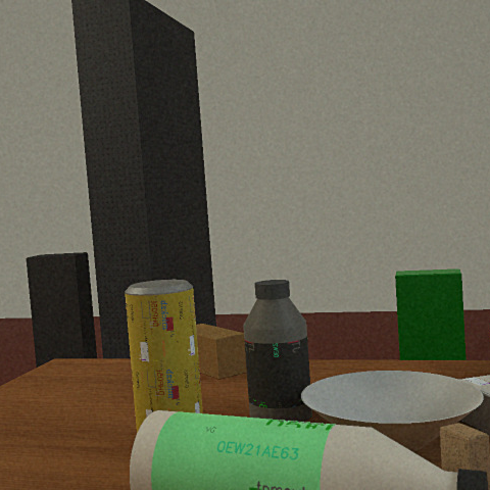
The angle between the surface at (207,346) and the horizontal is 90°.
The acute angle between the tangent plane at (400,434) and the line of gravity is 48°.
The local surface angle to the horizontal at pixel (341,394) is 42°.
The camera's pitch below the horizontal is 5°.
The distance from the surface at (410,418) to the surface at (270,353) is 12.2 cm.
